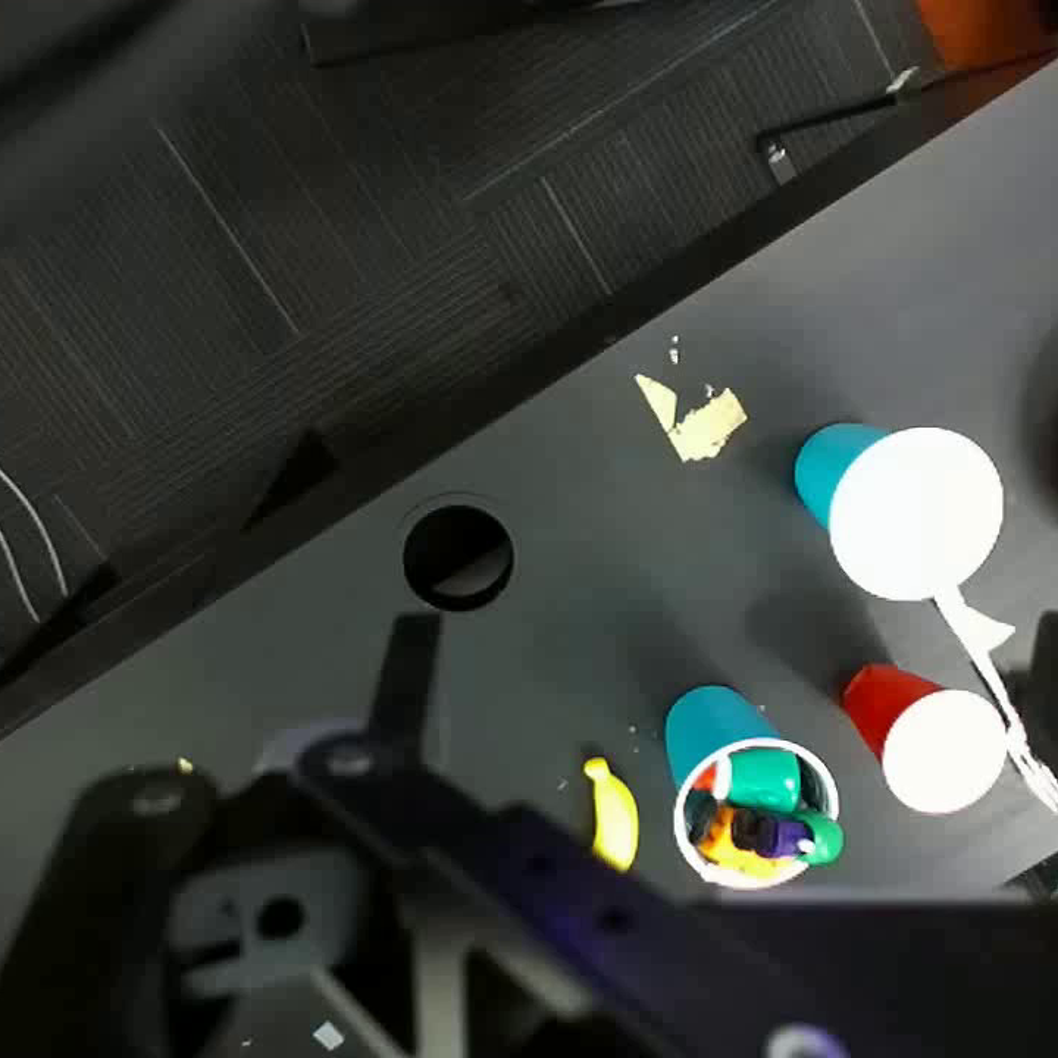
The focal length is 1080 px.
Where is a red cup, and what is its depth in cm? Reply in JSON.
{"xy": [929, 729], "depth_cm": 63.8}
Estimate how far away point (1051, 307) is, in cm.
68.8
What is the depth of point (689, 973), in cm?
7.6
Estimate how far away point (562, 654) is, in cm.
72.7
